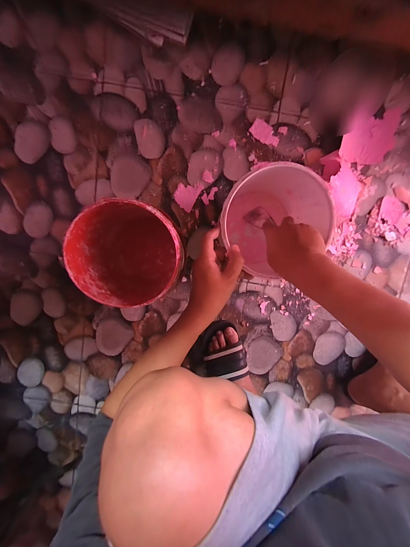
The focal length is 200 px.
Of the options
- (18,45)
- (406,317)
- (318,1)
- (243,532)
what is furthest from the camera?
(18,45)

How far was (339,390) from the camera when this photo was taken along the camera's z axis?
57.5 centimetres

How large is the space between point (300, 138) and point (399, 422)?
605mm

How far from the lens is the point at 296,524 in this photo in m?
0.177

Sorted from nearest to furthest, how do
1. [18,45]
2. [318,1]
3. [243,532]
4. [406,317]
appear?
[243,532], [406,317], [318,1], [18,45]

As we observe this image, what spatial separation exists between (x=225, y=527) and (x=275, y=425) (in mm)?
110

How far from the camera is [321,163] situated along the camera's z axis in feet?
1.567

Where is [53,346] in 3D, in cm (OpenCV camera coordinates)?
(-40.1, 19.3, 54.3)

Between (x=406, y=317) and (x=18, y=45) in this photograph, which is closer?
(x=406, y=317)

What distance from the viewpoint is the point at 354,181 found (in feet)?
1.543

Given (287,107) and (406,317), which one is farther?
(287,107)

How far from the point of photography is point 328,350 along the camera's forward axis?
552 millimetres

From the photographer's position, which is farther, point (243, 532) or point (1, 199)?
point (1, 199)

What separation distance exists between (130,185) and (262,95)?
14.34 inches

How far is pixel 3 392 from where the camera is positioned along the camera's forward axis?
57.6 cm

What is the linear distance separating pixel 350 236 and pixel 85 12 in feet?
2.517

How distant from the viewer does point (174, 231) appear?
0.322 m

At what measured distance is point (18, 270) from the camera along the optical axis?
20.09 inches

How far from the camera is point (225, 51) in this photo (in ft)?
1.478

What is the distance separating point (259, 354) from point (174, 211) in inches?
17.05

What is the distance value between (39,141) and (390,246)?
87.9cm

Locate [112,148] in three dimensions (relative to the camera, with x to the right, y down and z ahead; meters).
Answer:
(-0.213, -0.288, 0.473)

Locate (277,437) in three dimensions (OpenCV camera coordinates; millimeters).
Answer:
(79, 180, 224)
